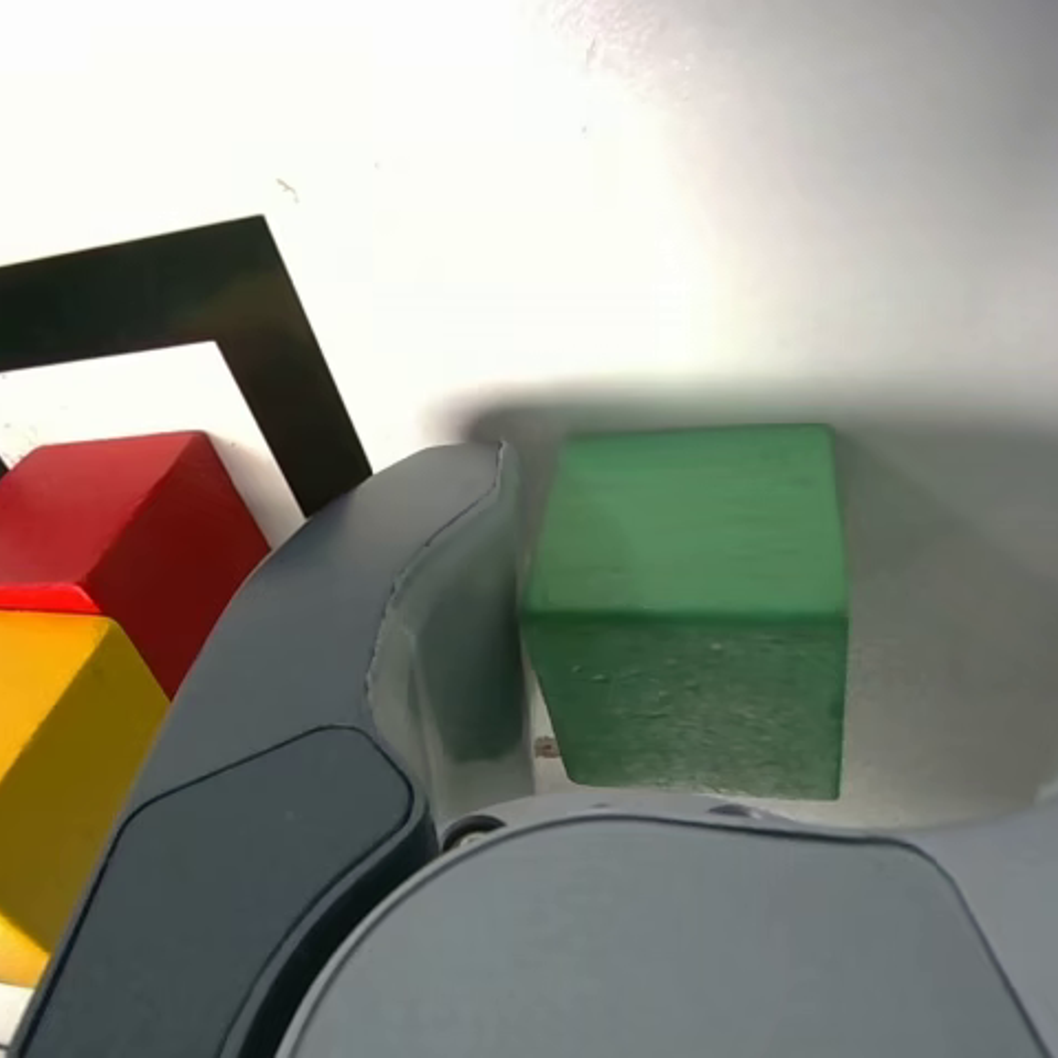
[request] Which is horizontally closer to the image's left edge, the red cube at pixel (133, 530) or the green cube at pixel (686, 585)?
1) the green cube
2) the red cube
[reply] 2) the red cube
[request] Which is horizontally closer to the left edge of the image, the black strip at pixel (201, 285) or the green cube at pixel (686, 585)?
1) the green cube
2) the black strip
[reply] 2) the black strip
[request] Taking min over x of the image's centre point and the black strip, which would be picked, the object or the centre?
1) the centre
2) the object
[reply] 2) the object
[request] With scissors working down from the picture's top, which of the black strip or the green cube at pixel (686, 585) do they reach first?
1) the black strip
2) the green cube
[reply] 1) the black strip
